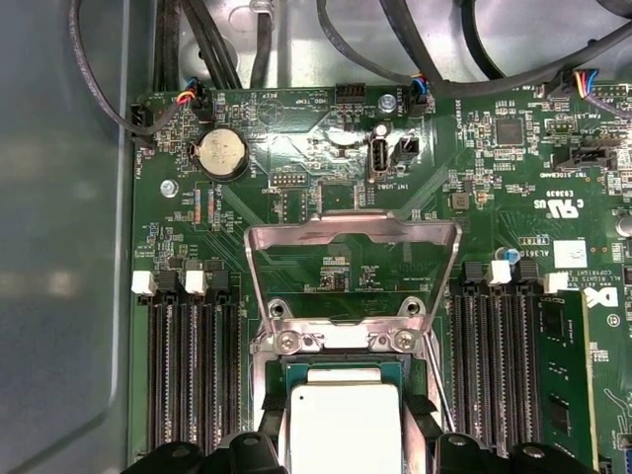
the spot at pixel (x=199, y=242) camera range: 16.6 centimetres.
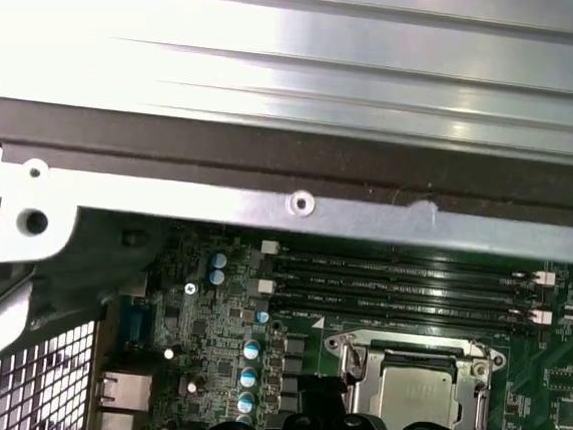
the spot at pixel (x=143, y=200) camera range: 7.4 centimetres.
